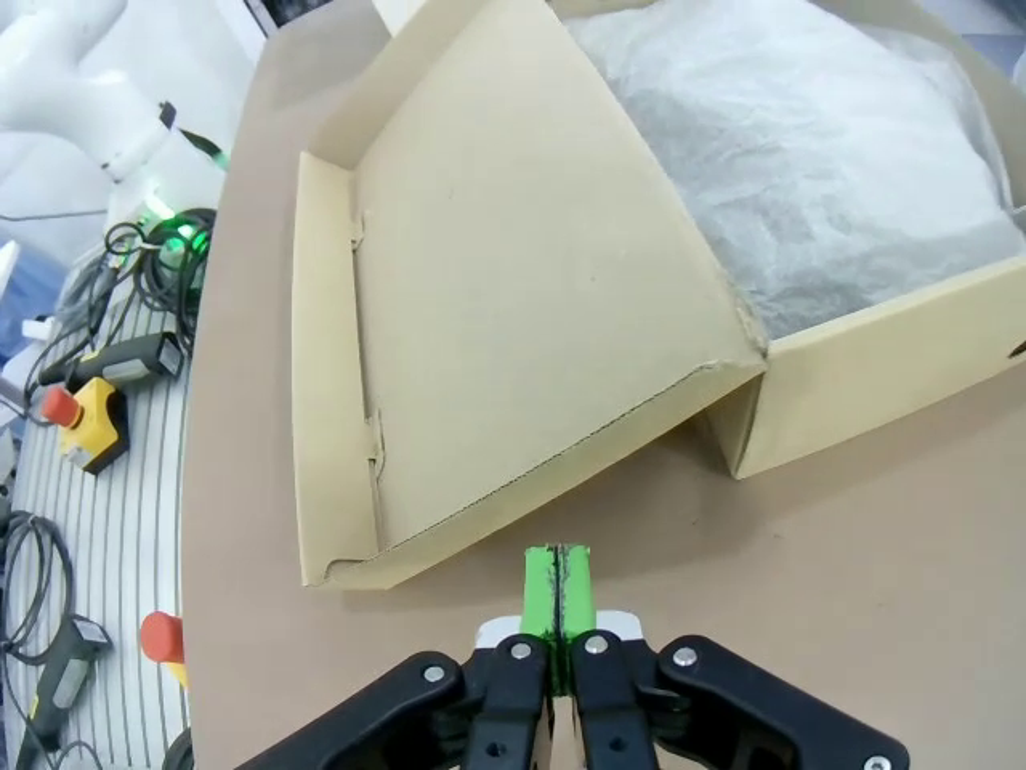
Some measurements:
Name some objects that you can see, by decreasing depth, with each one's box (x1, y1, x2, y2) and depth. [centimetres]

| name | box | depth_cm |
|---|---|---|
| red emergency stop button | [42, 387, 83, 428] | 49.3 |
| red emergency stop button | [141, 611, 184, 663] | 33.2 |
| open cardboard box | [292, 0, 1026, 589] | 24.3 |
| white plastic bag | [568, 0, 1026, 338] | 21.6 |

